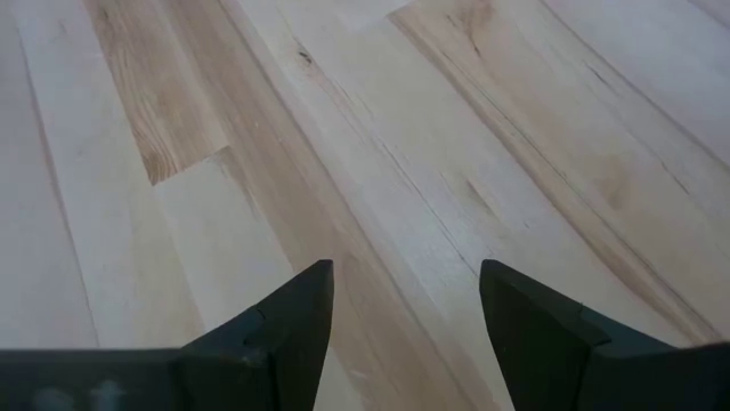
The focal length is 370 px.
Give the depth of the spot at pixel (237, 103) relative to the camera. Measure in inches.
7.9 inches or so.

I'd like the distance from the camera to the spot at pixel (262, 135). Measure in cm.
The spot at pixel (262, 135) sits about 19.2 centimeters away.

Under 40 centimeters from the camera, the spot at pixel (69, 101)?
Yes.

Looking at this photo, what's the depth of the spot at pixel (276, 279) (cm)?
Close to 16.3 centimeters.

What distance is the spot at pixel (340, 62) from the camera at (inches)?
Somewhere near 8.1 inches.

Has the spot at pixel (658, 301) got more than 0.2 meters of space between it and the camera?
No.

